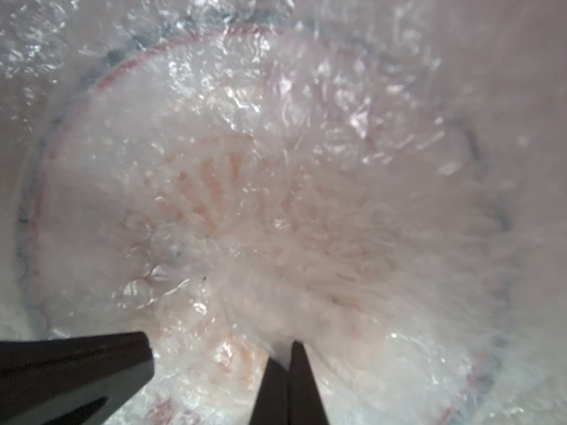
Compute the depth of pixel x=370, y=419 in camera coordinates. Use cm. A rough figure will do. 12 cm
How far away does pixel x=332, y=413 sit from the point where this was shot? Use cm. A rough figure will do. 12 cm
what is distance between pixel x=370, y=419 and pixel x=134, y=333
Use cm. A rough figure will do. 10 cm
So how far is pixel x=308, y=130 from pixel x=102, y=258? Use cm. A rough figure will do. 10 cm
